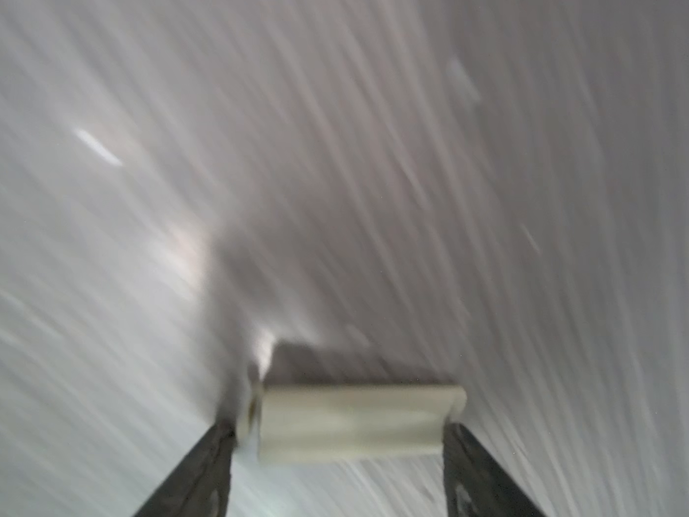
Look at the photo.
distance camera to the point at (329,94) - 64 millimetres
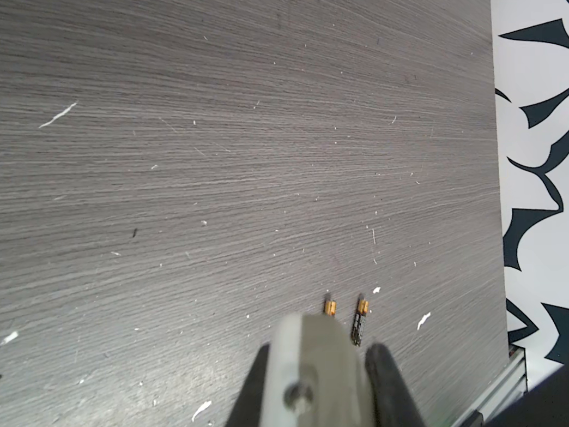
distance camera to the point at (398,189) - 444 millimetres
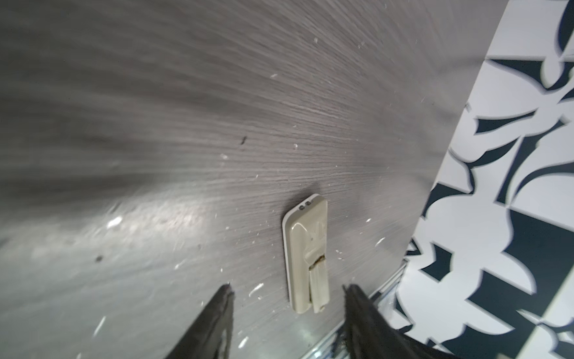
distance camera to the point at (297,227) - 184 millimetres
